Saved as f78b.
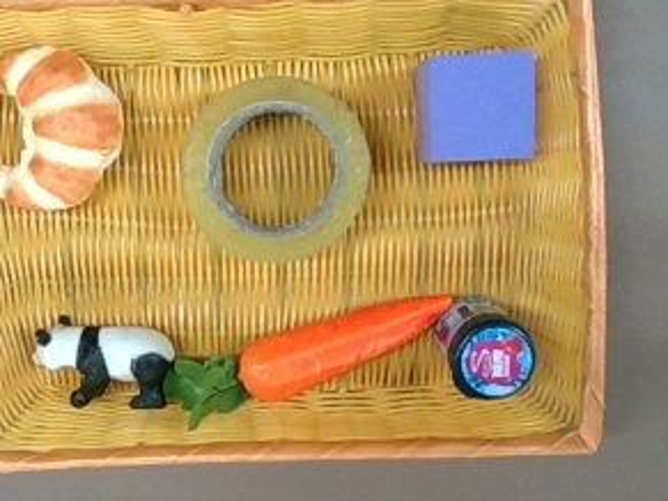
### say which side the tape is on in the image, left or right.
Left

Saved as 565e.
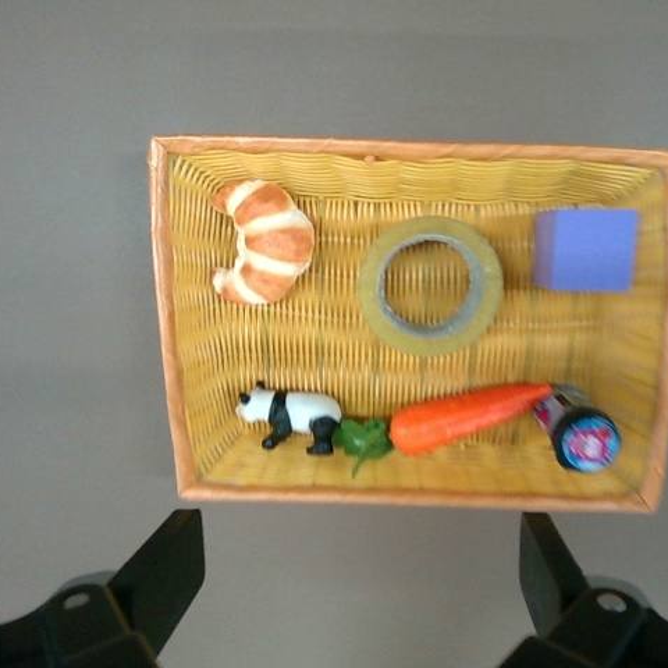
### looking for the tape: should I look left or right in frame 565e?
Right

